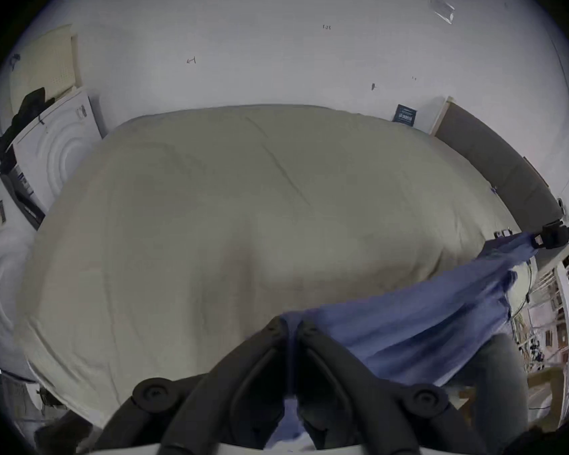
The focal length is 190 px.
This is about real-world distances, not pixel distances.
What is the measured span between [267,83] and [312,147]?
605mm

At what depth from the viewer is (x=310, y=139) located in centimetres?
56.2

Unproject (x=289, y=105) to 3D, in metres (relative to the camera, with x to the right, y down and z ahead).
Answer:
(0.019, -0.638, 0.862)

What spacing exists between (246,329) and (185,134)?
2.027 feet

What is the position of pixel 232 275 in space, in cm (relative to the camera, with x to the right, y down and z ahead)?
(-7.7, 7.0, 26.9)

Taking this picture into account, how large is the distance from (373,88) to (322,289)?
3.857 ft

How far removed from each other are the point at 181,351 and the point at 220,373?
214 mm

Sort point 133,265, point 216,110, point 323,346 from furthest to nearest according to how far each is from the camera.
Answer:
point 216,110
point 133,265
point 323,346

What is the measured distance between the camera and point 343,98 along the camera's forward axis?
2.926ft

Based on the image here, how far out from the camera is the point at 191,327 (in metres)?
0.216

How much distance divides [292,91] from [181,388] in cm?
112.1

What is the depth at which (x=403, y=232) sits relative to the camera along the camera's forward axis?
13.84 inches

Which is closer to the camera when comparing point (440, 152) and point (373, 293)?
point (373, 293)

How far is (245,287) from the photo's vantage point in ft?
0.850

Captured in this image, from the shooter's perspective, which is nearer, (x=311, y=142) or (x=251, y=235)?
(x=251, y=235)

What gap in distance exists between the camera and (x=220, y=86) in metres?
0.773

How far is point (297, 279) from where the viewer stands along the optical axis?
0.897 feet

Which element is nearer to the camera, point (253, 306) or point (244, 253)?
point (253, 306)

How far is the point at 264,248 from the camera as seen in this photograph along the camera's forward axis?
0.301m

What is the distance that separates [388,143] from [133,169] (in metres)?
0.894

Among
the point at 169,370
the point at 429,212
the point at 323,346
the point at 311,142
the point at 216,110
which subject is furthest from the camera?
the point at 216,110

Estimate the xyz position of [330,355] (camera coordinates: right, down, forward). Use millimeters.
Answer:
(18, 52, 64)

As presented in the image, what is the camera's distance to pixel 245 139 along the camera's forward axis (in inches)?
20.63
